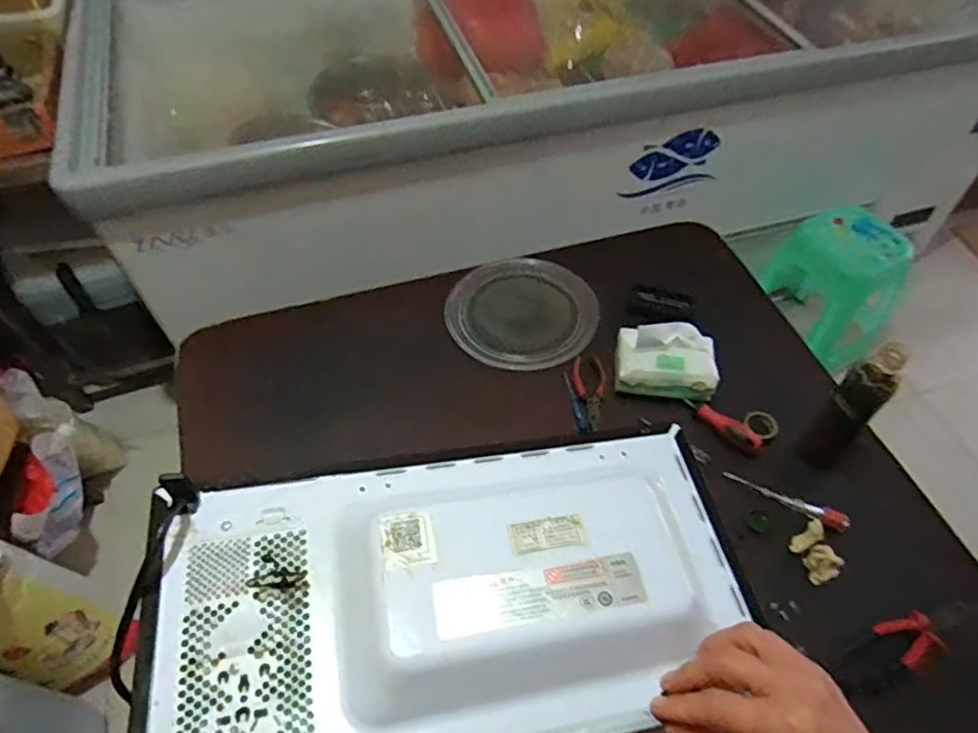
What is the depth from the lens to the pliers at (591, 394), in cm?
89.6
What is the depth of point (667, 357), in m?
0.840
